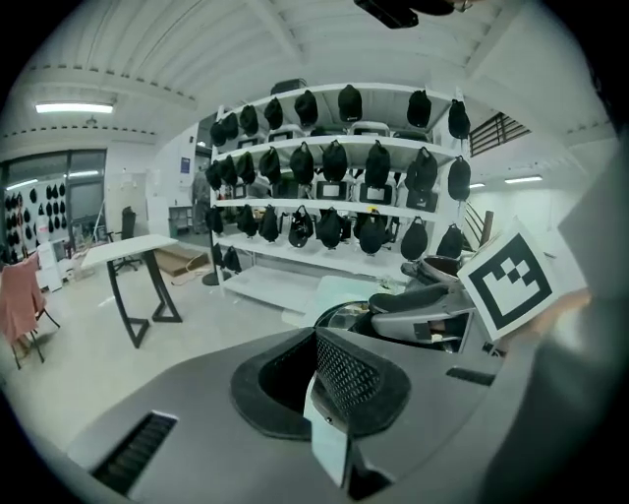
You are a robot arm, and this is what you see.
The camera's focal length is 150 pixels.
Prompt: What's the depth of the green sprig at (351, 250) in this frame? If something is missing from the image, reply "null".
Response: null

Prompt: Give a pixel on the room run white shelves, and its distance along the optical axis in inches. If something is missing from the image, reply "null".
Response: (334, 206), 35.8 in

